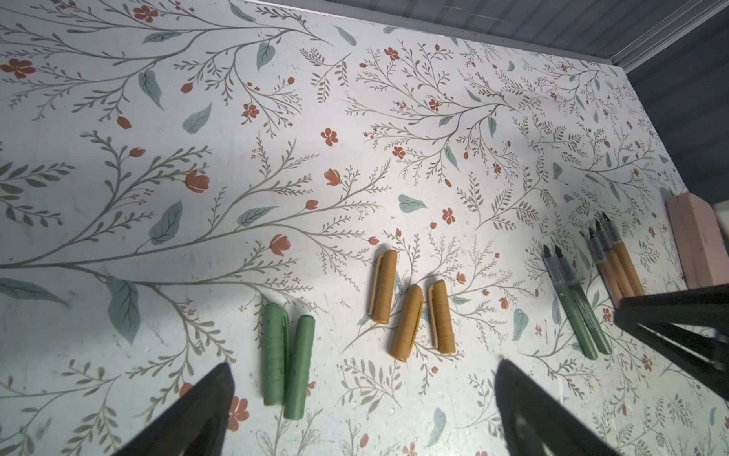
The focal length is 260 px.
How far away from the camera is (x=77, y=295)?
0.500 feet

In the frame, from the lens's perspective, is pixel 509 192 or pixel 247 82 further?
pixel 509 192

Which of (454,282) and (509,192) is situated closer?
(454,282)

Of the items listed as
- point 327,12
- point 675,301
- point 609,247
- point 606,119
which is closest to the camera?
point 675,301

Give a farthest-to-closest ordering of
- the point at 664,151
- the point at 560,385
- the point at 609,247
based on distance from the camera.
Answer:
the point at 664,151
the point at 609,247
the point at 560,385

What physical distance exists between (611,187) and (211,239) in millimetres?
547

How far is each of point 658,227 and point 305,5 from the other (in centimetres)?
60.7

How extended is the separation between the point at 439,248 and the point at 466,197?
72 mm

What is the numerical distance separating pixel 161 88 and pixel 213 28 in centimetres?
7.7

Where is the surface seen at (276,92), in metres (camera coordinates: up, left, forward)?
(0.116, 0.080, 0.239)

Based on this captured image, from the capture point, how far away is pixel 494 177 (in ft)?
1.047

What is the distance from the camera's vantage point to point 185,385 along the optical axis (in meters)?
0.160

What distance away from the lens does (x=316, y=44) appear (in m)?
0.272

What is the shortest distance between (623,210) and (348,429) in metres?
0.492

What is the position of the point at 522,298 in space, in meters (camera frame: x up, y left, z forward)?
(-0.069, -0.167, 0.282)

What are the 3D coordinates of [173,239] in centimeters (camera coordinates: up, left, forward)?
(-0.7, 13.0, 17.8)

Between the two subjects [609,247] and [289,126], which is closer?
[289,126]

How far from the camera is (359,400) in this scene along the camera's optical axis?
0.195m

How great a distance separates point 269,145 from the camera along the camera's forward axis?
22.2 centimetres

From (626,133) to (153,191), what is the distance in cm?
71.2

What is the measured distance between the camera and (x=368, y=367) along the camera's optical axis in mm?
204

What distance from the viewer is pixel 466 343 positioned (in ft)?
0.792

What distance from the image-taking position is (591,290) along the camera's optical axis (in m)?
0.328
